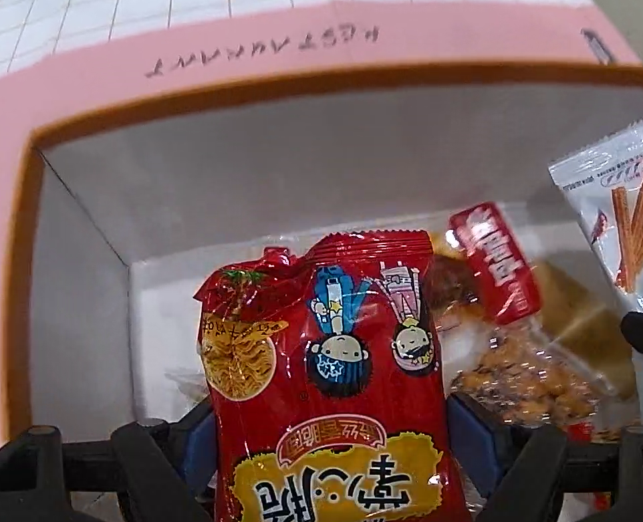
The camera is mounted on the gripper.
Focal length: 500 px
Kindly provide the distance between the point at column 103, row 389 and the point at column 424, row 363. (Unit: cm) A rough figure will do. 13 centimeters
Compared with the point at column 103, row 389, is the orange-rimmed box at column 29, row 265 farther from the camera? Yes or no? No
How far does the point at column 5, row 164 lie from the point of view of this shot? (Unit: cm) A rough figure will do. 29 centimeters
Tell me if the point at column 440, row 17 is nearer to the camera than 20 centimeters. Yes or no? No
